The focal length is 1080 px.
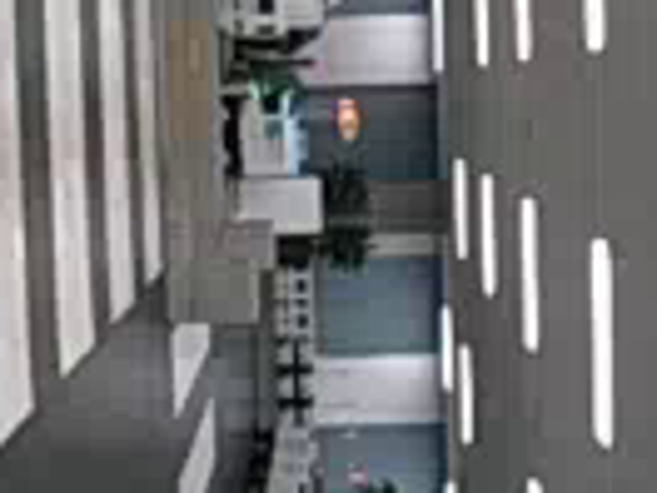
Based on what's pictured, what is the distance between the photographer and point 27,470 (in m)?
3.71

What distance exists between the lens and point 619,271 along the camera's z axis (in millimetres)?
6276

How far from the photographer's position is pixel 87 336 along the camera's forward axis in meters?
4.59

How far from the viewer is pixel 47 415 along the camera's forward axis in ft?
12.95

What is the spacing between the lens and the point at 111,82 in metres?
5.17

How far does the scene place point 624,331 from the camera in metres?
6.18

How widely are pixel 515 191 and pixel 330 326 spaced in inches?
202.18

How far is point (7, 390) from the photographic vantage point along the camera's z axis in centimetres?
349.7

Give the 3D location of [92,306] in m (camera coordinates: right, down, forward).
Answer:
(-1.013, 0.247, 4.660)

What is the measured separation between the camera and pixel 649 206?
5.61 meters

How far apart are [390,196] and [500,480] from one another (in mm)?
4195

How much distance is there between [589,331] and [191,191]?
8.778ft

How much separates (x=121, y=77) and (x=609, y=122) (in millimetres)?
2813

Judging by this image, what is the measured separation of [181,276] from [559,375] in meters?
2.85

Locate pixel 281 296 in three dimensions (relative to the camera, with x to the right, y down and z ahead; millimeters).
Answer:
(-607, 604, 13921)

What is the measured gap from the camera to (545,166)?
8.02 meters

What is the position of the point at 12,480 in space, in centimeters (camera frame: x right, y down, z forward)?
(-101.7, 74.5, 354.4)
